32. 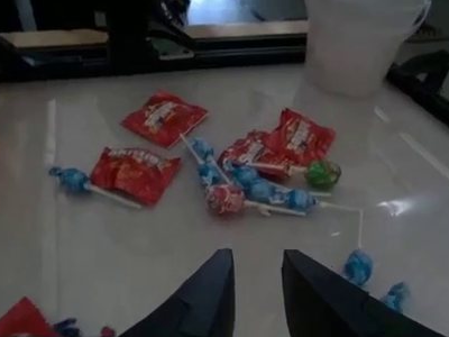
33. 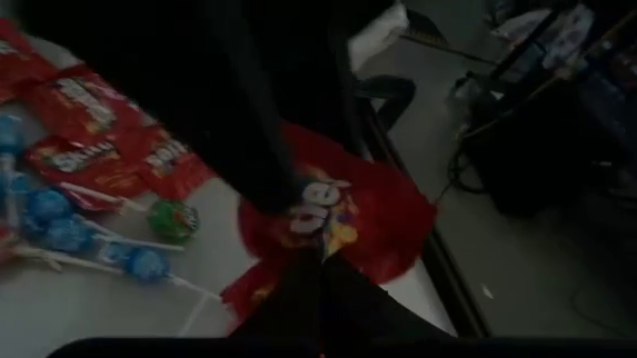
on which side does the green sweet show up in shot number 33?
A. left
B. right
A
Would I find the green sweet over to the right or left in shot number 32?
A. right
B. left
A
